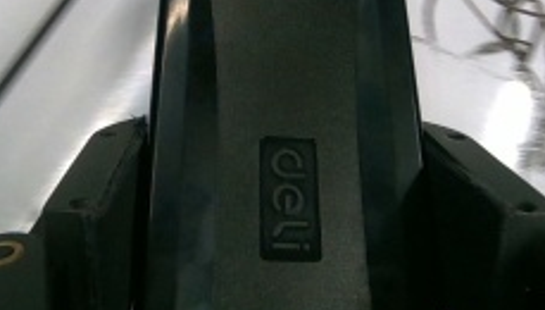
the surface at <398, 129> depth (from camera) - 3.4in.
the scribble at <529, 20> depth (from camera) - 5.6in.
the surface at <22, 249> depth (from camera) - 2.5in.
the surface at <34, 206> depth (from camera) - 4.4in.
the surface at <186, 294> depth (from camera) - 2.9in.
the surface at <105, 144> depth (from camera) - 3.3in.
